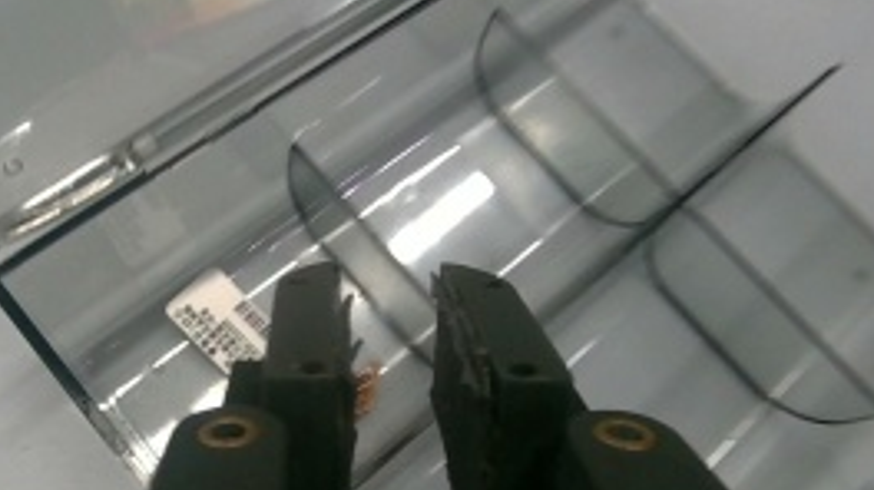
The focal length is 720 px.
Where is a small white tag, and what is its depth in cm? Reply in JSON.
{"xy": [210, 312], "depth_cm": 15.5}
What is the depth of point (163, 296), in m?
0.15
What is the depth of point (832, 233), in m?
0.18
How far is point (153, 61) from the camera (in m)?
0.17
